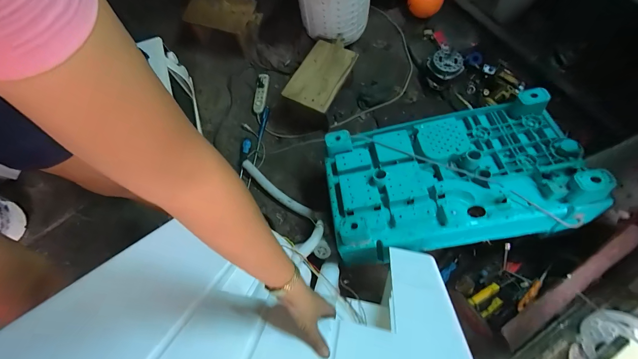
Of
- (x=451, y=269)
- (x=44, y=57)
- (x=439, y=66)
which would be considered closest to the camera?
(x=44, y=57)

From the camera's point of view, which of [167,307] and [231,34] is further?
[231,34]

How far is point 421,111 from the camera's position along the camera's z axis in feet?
3.88

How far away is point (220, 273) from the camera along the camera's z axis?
1.885 feet

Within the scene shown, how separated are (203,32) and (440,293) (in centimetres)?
139.6

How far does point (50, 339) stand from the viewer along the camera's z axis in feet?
1.35

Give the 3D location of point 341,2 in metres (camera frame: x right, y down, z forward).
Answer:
(0.079, -0.634, 1.034)

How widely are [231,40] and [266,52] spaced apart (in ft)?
0.52

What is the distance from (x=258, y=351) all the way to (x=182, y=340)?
11.6 centimetres

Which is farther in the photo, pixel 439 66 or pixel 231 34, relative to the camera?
pixel 231 34

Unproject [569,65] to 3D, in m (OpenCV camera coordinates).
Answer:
(0.981, -0.447, 1.127)

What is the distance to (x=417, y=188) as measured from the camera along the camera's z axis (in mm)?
795

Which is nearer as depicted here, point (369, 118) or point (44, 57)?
point (44, 57)

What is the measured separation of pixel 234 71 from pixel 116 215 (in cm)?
78.2

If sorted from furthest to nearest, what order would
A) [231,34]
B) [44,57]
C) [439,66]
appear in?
[231,34]
[439,66]
[44,57]

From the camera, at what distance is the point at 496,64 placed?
1.25 metres

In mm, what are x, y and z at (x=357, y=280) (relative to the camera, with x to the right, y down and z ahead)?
(143, 377, 1074)

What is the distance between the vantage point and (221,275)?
1.882 feet

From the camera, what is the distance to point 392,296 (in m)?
0.59

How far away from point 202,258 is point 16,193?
1.19 metres

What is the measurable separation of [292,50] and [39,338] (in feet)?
4.08

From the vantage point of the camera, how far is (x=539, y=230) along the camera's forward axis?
2.565ft

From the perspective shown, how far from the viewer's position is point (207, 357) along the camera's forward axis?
418mm
